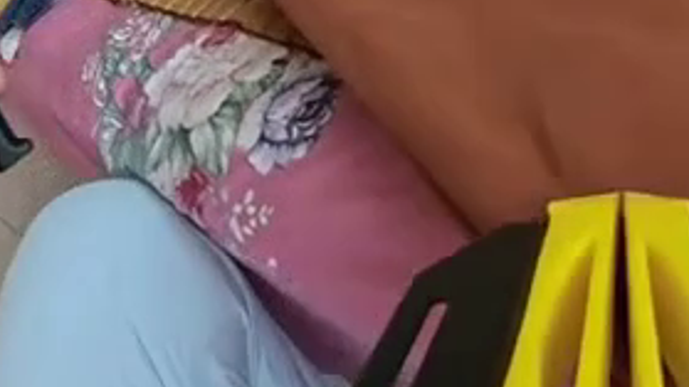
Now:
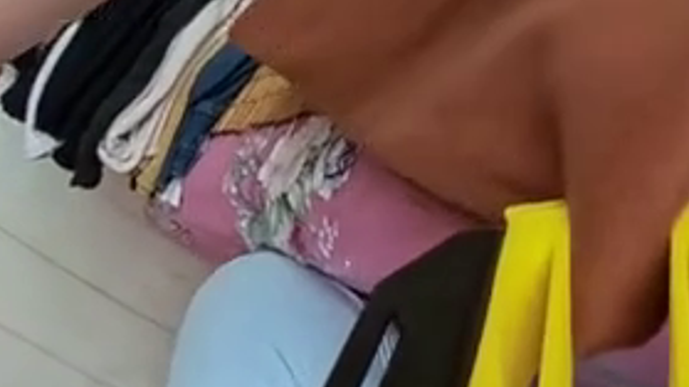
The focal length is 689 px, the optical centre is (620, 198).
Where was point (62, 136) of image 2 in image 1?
out of view
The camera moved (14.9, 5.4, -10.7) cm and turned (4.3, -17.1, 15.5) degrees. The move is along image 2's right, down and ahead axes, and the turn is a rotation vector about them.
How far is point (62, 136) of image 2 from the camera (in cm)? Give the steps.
Same point in image 1: out of view, so can't triangulate
Estimated depth ≈ 80.8 cm
